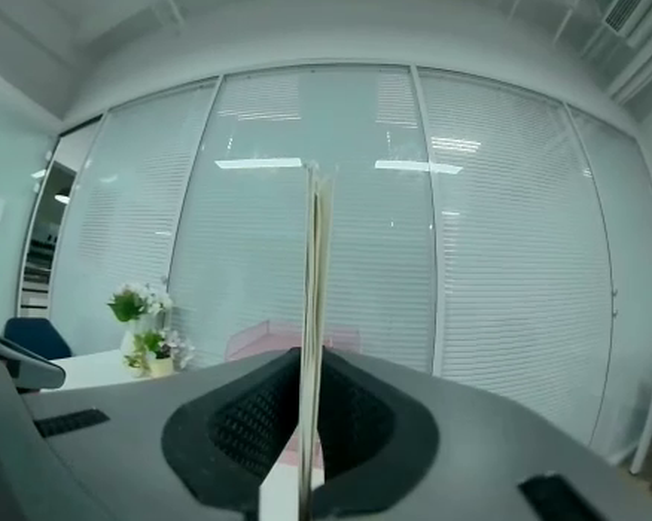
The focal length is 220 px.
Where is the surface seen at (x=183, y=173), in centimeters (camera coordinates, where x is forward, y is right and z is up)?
(95.4, -72.5, 43.0)

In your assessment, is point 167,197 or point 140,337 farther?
point 167,197

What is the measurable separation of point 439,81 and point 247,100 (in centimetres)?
112.6

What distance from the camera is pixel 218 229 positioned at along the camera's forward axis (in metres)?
0.891

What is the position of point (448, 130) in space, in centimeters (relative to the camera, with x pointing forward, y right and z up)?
(92.9, 62.5, 62.6)

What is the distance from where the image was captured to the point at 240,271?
0.860 metres

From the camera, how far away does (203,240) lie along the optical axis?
888 mm

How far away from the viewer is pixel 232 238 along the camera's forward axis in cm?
88.3

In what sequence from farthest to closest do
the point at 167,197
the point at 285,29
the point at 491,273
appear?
the point at 285,29, the point at 167,197, the point at 491,273

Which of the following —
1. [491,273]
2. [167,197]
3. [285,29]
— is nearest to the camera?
[491,273]

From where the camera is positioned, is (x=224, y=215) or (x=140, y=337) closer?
(x=140, y=337)

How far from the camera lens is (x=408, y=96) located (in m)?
0.970

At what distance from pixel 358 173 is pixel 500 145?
2.638 ft

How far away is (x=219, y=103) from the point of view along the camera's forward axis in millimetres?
1019

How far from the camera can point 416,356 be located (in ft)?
2.583

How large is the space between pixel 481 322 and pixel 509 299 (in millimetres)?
166

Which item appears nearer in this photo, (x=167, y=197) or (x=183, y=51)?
(x=167, y=197)

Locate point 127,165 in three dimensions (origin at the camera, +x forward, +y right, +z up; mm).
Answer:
(1004, -1230, 551)

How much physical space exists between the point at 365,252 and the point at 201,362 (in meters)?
0.791

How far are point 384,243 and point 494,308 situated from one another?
529mm

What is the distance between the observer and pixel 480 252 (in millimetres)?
834

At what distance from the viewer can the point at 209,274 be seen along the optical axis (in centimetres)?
86.4

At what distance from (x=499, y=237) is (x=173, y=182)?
1.564m
